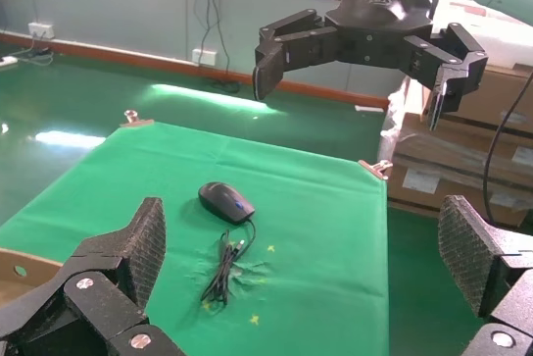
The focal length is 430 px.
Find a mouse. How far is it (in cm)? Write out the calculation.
Pixel: (226, 202)
Endpoints: (216, 215), (235, 189)
Size in pixels = √((235 − 216)² + (215 − 189)²) = 32 px
Physical size ≈ 5.5 cm
Distance from the camera = focal length × physical size / size in pixels = 430 × 5.5 / 32 = 73.9 cm
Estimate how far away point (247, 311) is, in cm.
55.8
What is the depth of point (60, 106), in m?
2.675
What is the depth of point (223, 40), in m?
3.088
